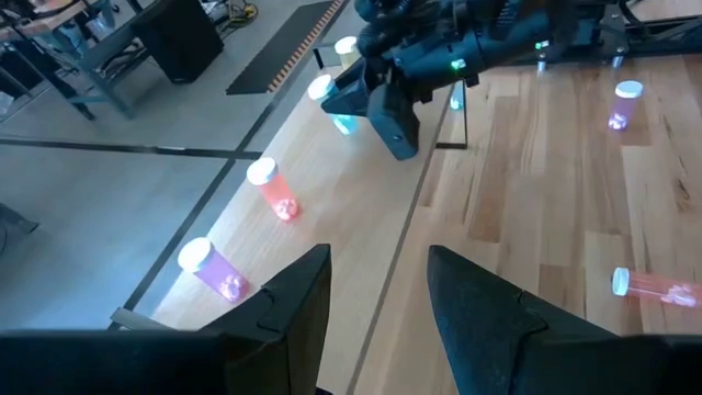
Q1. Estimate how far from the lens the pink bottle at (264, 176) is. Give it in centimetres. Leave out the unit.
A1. 30.0

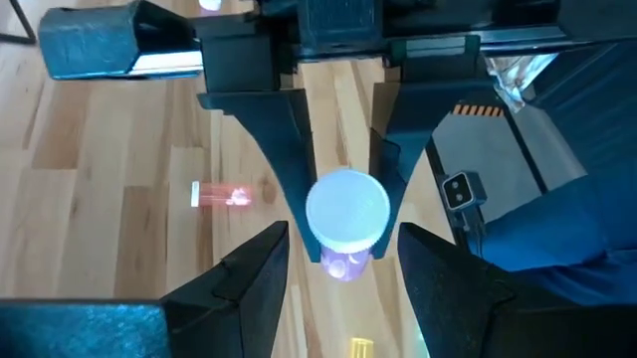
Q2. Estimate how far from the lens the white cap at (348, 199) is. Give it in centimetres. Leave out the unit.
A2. 9.9

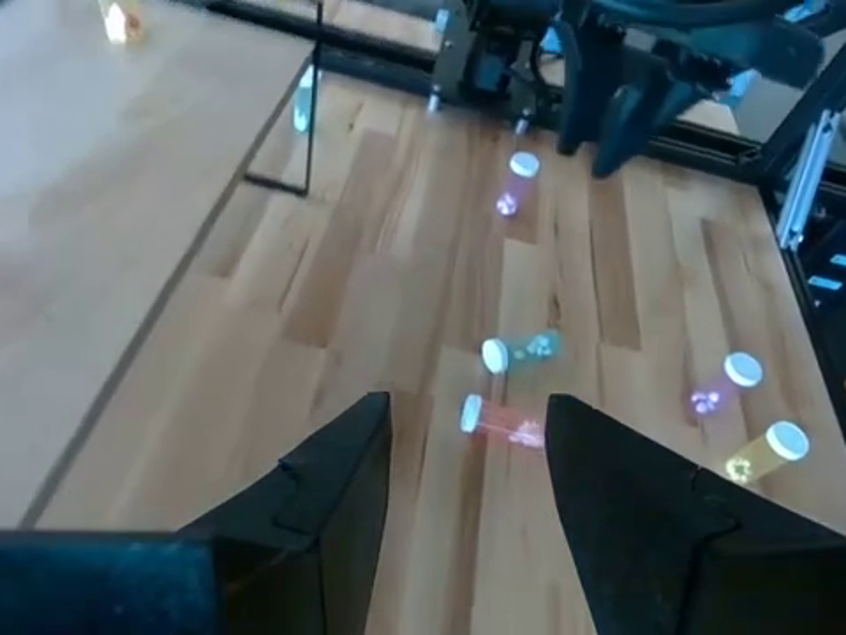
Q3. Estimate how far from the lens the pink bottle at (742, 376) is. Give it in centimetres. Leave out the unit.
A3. 43.1

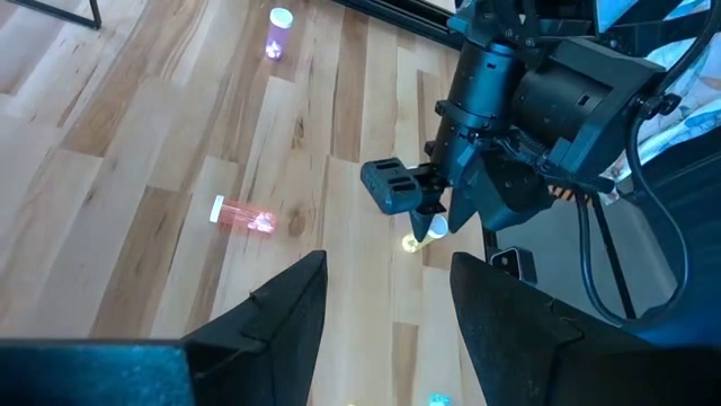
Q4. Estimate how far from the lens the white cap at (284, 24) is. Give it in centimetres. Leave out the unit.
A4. 44.3

